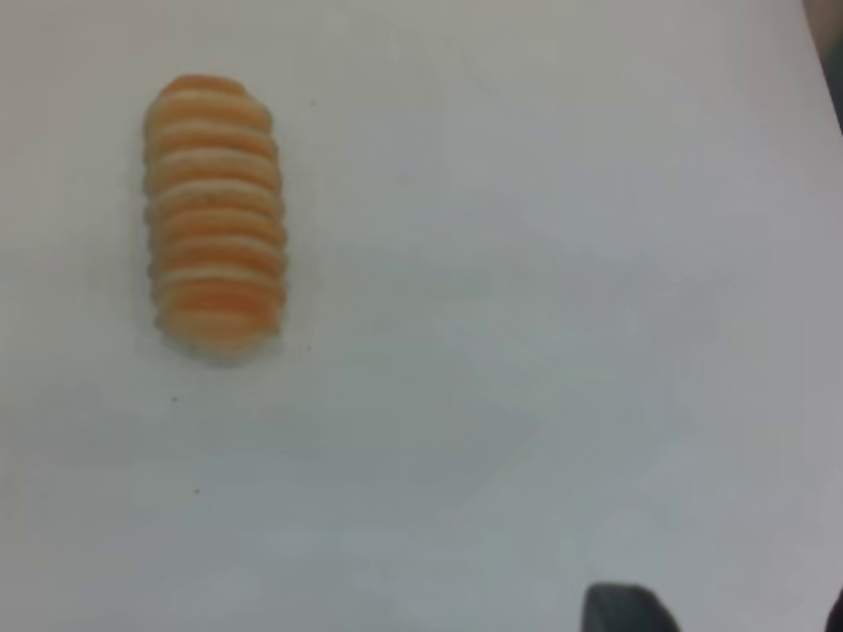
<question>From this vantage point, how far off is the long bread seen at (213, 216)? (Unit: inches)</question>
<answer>17.6 inches.</answer>
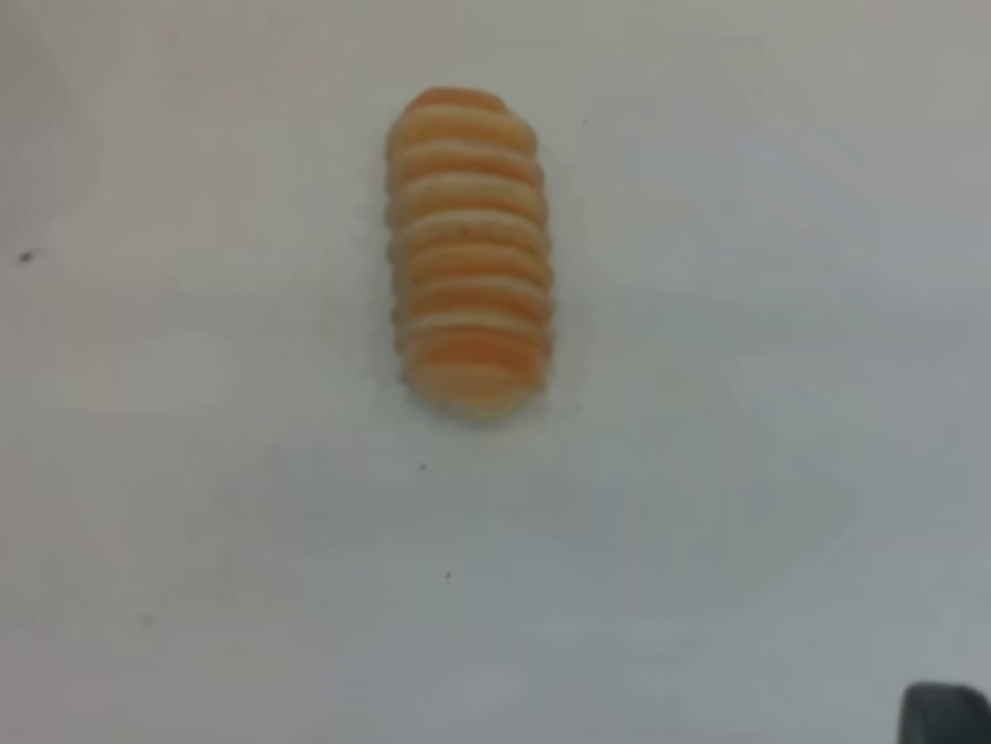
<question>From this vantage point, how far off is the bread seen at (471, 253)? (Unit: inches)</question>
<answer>17.6 inches.</answer>
